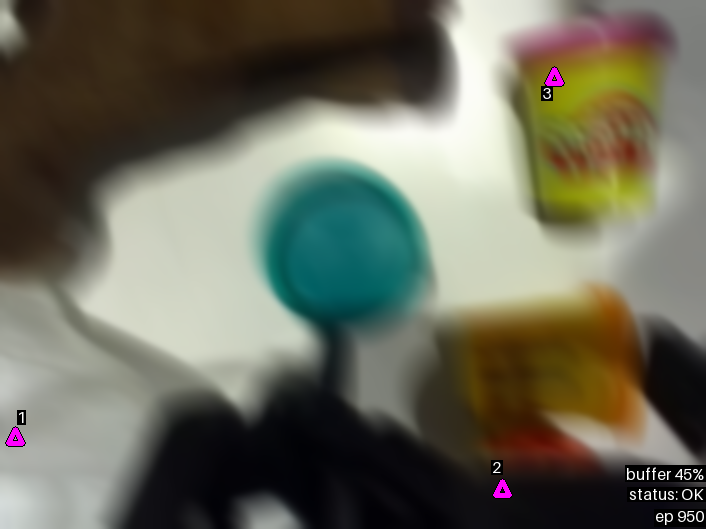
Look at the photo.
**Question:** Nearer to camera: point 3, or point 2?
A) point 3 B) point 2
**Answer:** B) point 2

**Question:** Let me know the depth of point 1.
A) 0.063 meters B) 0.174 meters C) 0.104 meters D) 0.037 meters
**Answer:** B) 0.174 meters

